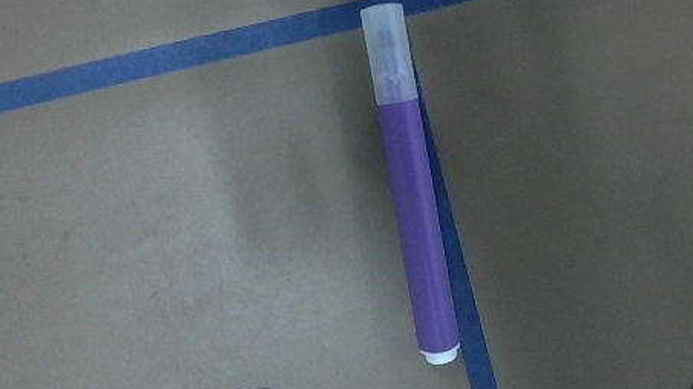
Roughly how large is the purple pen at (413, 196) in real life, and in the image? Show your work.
Real span ≈ 13.3 cm
Edges: (380, 4), (442, 363)
Apparent span = √((442 - 380)² + (363 - 4)²) = 364 px
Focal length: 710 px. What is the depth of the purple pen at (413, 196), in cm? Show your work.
Depth = focal length × real span / apparent span = 710 × 13.3 / 364 = 25.9 cm
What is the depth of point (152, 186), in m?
0.259
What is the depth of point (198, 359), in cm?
26.4
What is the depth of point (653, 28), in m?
0.279
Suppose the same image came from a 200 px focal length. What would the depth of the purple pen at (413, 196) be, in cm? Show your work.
Depth = focal length × real span / apparent span = 200 × 13.3 / 364 = 7.3 cm
